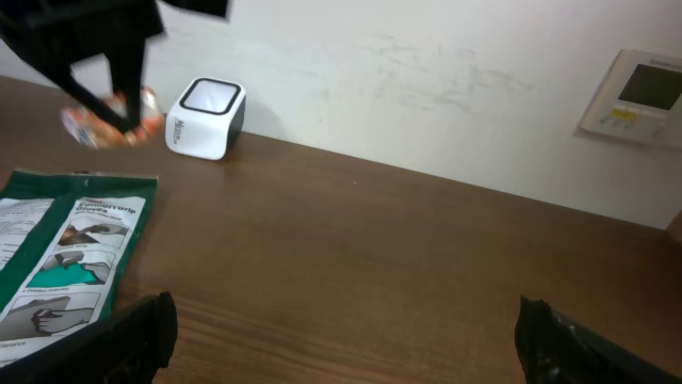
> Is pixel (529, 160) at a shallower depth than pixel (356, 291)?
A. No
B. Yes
A
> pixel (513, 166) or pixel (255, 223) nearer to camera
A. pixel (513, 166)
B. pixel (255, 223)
B
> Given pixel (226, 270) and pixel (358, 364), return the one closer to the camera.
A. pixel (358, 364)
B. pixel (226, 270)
A
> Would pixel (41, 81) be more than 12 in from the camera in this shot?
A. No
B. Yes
B
